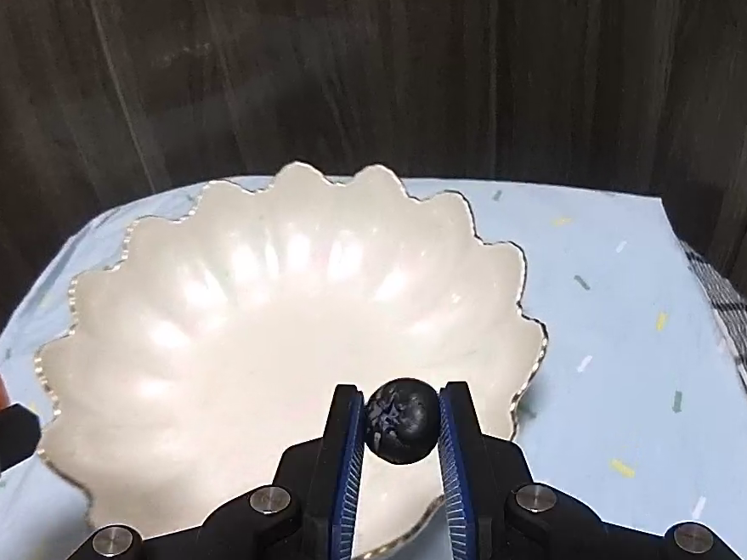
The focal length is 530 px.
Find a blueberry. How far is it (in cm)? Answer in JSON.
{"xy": [402, 410], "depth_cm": 11.6}
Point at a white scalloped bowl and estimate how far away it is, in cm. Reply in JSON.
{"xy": [204, 353], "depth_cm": 33.1}
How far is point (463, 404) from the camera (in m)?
0.110
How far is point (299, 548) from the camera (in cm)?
7.2
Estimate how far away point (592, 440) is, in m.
0.267
